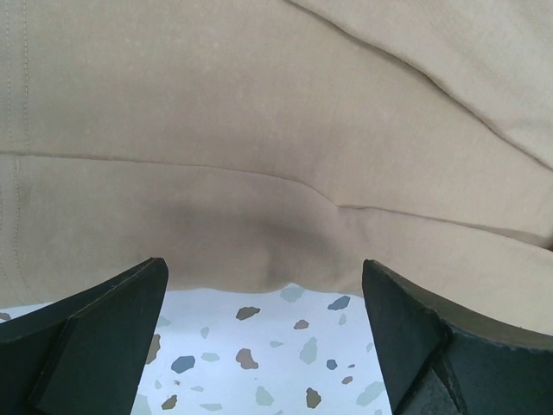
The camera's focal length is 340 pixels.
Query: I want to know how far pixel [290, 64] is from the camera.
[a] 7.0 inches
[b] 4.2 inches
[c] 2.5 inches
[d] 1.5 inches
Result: a
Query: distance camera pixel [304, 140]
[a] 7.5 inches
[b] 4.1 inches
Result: a
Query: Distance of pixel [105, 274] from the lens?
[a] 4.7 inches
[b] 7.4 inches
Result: b
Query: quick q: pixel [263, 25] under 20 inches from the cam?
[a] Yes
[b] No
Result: a
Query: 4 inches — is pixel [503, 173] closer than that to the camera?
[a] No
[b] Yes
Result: a
